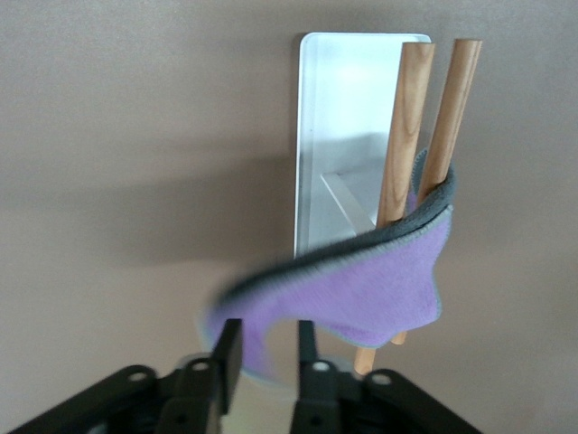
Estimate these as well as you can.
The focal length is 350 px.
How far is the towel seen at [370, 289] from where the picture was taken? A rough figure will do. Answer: 22 cm
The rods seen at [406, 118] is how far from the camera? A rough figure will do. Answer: 18 cm
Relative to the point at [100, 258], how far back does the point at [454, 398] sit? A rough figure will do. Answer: 21 cm
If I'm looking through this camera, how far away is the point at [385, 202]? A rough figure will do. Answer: 20 cm
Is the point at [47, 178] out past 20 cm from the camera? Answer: yes
